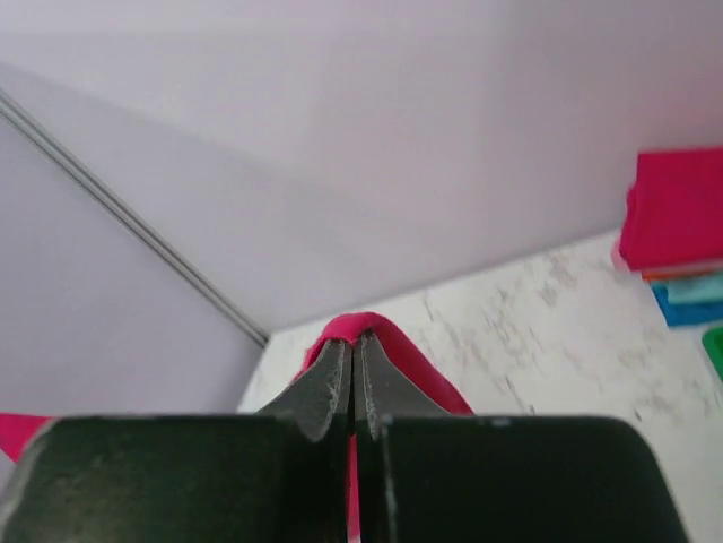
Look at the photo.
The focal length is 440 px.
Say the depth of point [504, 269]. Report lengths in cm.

84.3

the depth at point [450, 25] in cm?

60.3

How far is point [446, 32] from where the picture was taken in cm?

60.9

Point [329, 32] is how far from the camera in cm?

64.4

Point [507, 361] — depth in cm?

69.1

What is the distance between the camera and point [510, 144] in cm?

69.7

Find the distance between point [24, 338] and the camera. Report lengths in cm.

79.3

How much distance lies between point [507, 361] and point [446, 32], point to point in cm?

49.3

